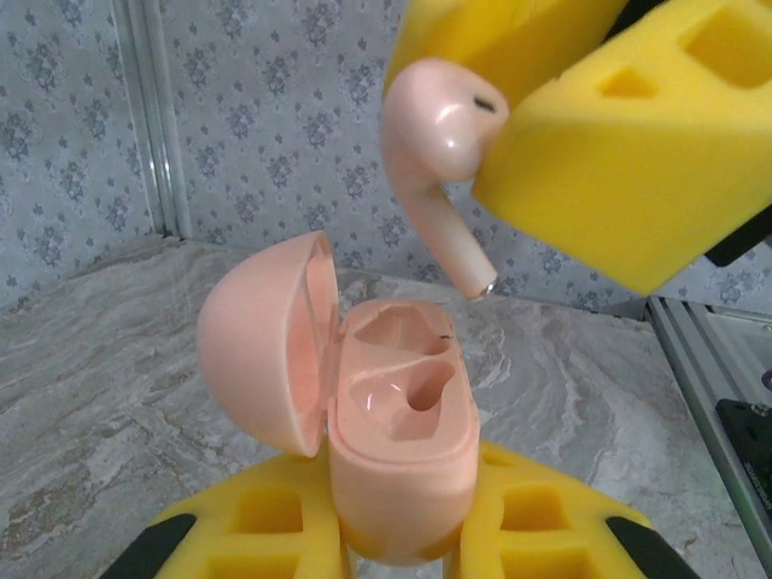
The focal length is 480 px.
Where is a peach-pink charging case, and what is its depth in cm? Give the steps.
Pixel: (381, 374)
Edges: (242, 263), (470, 506)
Size in pixels = sqrt((470 - 242)^2 + (506 - 263)^2) = 333 px
True size: about 4.6 cm
Distance = focal length * true size / size in pixels = 480 * 4.6 / 333 = 6.6 cm
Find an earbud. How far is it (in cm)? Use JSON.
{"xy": [443, 115], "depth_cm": 5.3}
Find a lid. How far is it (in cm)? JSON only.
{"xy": [269, 316], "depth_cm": 5.8}
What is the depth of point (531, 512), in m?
0.068
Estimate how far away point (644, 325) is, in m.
0.579
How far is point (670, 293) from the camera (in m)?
0.638
